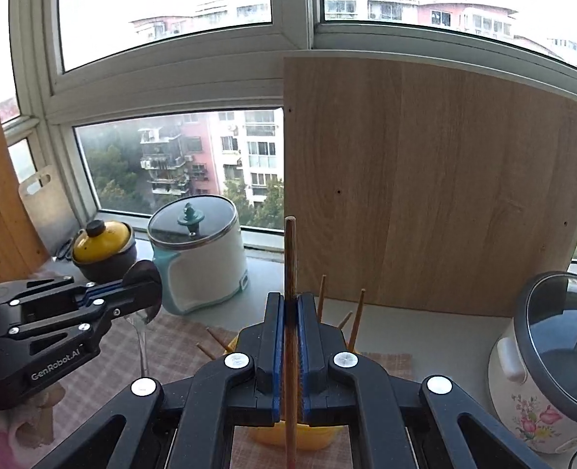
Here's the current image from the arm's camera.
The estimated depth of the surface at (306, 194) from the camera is 47.8 centimetres.
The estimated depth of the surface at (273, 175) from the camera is 61.8 centimetres.
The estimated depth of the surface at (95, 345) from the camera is 13.6 centimetres.
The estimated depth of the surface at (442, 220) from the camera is 42.7 centimetres.
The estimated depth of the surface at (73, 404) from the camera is 34.6 centimetres.
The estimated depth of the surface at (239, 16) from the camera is 41.2 centimetres.
